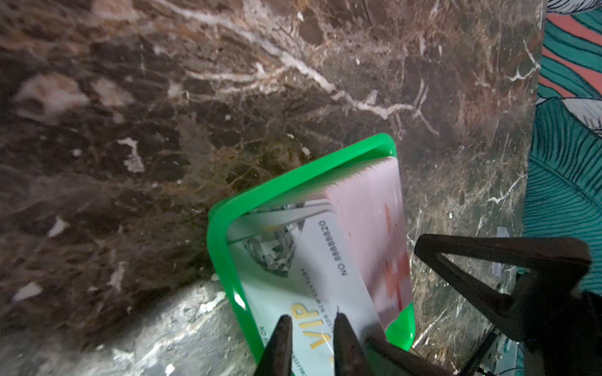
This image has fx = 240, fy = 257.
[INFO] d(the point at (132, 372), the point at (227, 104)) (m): 0.111
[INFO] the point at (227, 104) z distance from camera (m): 0.110
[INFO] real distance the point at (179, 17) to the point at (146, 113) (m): 0.037
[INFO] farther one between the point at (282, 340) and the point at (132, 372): point at (132, 372)
